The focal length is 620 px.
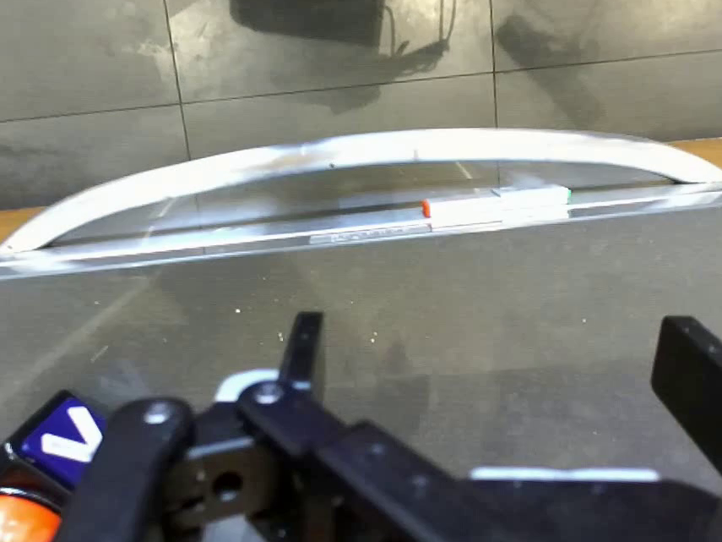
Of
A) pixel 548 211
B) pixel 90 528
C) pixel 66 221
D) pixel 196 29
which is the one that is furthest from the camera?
pixel 196 29

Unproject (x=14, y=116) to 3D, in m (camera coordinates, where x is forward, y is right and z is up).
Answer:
(1.228, -0.672, 0.301)

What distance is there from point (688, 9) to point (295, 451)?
1399 mm

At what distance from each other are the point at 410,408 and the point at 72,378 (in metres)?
0.219

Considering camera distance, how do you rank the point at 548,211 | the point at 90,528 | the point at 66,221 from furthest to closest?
1. the point at 66,221
2. the point at 548,211
3. the point at 90,528

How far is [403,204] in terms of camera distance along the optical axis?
47.5 cm

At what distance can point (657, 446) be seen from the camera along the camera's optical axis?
420mm

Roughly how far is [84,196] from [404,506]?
0.453 meters

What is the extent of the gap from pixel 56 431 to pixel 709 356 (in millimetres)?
347

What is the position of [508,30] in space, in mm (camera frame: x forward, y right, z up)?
(1202, 289, 470)

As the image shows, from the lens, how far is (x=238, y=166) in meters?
0.458

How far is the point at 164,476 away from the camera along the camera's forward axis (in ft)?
0.310

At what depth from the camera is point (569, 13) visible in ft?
3.937

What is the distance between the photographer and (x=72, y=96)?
1221 millimetres

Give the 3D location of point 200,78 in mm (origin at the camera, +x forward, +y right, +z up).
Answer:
(1214, -310, 374)

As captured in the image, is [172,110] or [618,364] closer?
[618,364]

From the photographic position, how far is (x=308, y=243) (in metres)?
0.391

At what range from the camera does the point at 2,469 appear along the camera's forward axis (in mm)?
330

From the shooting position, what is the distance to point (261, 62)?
3.965ft

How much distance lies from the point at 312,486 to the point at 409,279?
301 mm

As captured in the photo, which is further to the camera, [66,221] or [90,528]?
[66,221]

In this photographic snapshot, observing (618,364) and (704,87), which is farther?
(704,87)

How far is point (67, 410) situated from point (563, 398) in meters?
0.314
